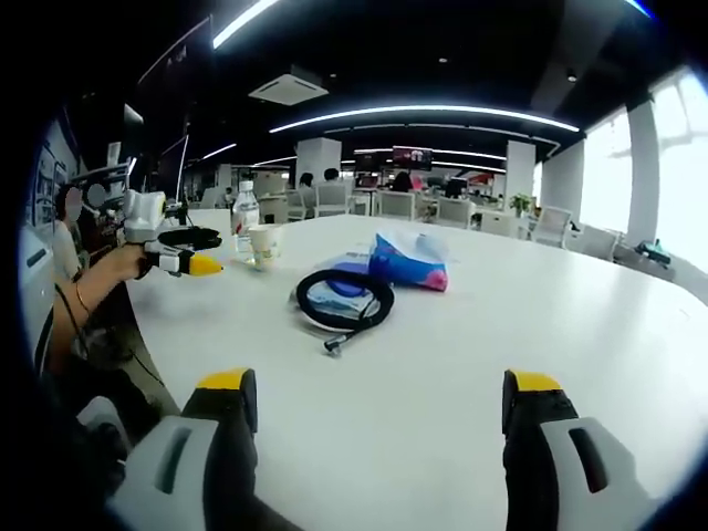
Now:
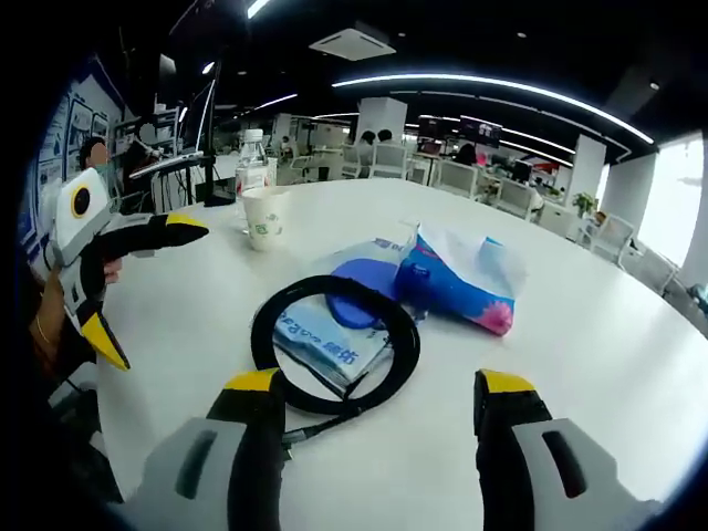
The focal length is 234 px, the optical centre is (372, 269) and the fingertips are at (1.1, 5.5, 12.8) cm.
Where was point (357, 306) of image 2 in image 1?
[349, 284]
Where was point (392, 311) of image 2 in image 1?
[373, 281]
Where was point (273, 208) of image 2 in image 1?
[275, 237]
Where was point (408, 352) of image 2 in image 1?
[387, 299]
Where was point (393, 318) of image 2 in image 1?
[374, 284]
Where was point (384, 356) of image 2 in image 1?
[373, 304]
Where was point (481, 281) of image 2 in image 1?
[421, 256]
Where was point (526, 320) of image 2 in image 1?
[461, 282]
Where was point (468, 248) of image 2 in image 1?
[409, 238]
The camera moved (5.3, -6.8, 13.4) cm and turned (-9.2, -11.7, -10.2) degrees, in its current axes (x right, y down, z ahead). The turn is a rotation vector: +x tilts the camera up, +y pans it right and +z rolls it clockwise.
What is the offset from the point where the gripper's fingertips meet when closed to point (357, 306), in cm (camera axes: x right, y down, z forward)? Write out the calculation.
In image 1: (349, 284)
Lens distortion: small
Without the rotation = (349, 284) rotated by (9.2, 11.7, 10.2) degrees = (398, 246)
Disparity in y = 246 - 306 = -60 px
Pixels from centre = 246 - 269 = -23 px
Depth = (focal length · move down - pixels from centre · move ahead) / disparity = (234 · (-6.8) - (-23) · 13.4) / (-60) = (-1591.2 - (-308.2)) / (-60) = -1283 / (-60) = 21.4 cm
Right of the camera = (x - centre x) · depth / focal length = (357 - 372) · 21.4 / 234 = -1.4 cm
Down from the camera = (y - centre y) · depth / focal length = (306 - 269) · 21.4 / 234 = 3.4 cm
Offset = (right, down, depth) - fingertips = (-1.4, 3.4, 21.4) - (1.1, 5.5, 12.8) = (-2.5, -2.1, 8.6) cm
Between the fingers? no
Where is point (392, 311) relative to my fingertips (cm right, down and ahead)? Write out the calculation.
In image 1: (373, 281)
Lens distortion: small
Without the rotation = (373, 281) rotated by (9.2, 11.7, 10.2) degrees = (423, 248)
Disparity in y = 248 - 311 = -63 px
Pixels from centre = 248 - 269 = -21 px
Depth = (focal length · move down - pixels from centre · move ahead) / disparity = (234 · (-6.8) - (-21) · 13.4) / (-63) = (-1591.2 - (-281.4)) / (-63) = -1309.8 / (-63) = 20.8 cm
Right of the camera = (x - centre x) · depth / focal length = (392 - 372) · 20.8 / 234 = 1.8 cm
Down from the camera = (y - centre y) · depth / focal length = (311 - 269) · 20.8 / 234 = 3.7 cm
Offset = (right, down, depth) - fingertips = (1.8, 3.7, 20.8) - (1.1, 5.5, 12.8) = (0.7, -1.8, 8.0) cm
Between the fingers? no
